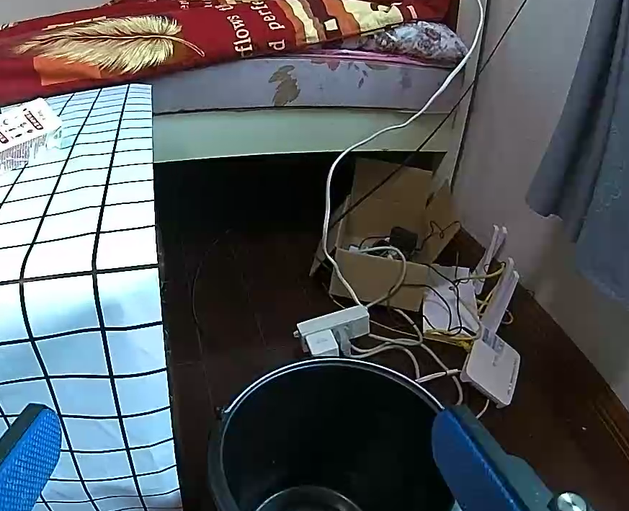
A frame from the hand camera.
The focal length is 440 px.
distance from camera to the surface at 308,120: 86.5 centimetres
the surface at 413,442 → the surface at 524,392 length: 43.2 centimetres
the surface at 426,172 vs the surface at 387,371 farther: The surface at 426,172
distance the surface at 332,238 to the surface at 308,120: 26.8 centimetres
the surface at 426,172 to the surface at 55,276 straight line: 96.0 centimetres
the surface at 332,238 observed depth: 98.2 centimetres
